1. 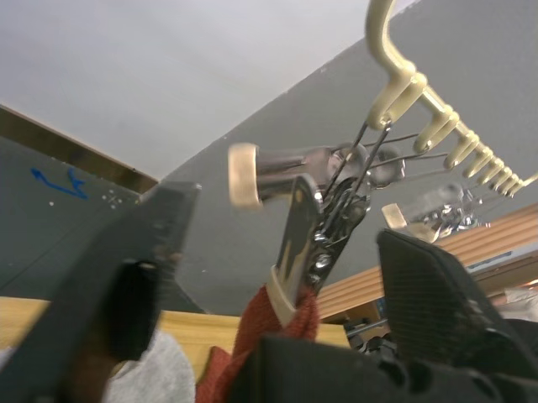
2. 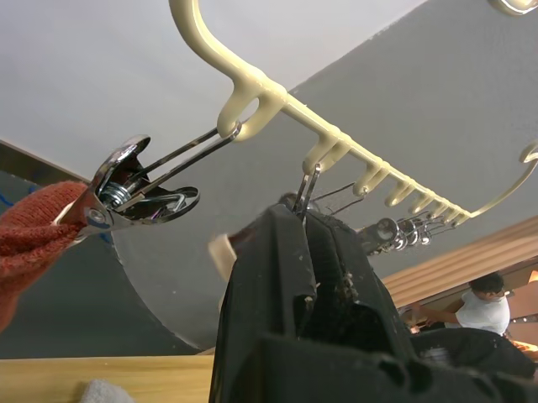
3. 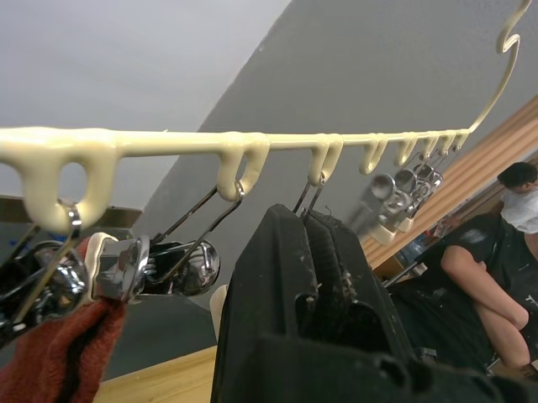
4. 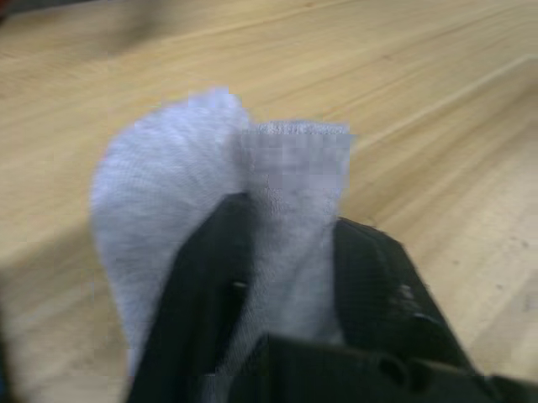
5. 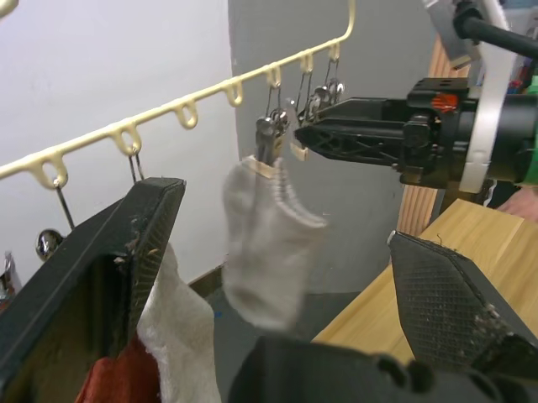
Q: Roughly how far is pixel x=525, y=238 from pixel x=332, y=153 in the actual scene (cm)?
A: 39.1
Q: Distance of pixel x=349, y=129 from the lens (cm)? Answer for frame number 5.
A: 19.6
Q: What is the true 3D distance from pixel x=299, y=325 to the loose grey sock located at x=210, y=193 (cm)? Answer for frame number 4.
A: 4.7
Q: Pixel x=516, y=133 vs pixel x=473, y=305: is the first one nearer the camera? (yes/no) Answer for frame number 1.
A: no
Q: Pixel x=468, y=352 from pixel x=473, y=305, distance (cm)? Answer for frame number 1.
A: 1.0
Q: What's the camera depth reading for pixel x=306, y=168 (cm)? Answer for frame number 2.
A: 11.6
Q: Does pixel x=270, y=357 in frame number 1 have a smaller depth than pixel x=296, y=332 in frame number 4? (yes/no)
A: yes
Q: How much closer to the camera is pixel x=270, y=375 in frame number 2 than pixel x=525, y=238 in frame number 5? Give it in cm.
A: 39.3
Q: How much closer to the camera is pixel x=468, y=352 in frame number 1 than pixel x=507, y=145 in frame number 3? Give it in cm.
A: 38.3
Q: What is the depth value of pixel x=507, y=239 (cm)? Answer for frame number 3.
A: 100.4
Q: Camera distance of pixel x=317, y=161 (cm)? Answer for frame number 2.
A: 11.6
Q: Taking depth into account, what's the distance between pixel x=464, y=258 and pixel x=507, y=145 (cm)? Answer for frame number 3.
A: 66.3
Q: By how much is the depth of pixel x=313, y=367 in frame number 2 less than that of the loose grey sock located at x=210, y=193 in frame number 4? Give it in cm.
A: 5.8
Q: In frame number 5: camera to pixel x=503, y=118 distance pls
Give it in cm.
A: 16.0
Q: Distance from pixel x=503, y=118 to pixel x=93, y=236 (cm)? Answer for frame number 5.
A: 18.4
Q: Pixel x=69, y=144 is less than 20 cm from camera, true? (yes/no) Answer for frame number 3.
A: yes
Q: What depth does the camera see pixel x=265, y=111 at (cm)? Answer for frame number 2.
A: 10.0
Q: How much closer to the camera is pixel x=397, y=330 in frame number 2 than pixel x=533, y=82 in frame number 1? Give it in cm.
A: 51.3
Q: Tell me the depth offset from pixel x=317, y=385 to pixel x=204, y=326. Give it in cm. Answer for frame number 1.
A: 33.3
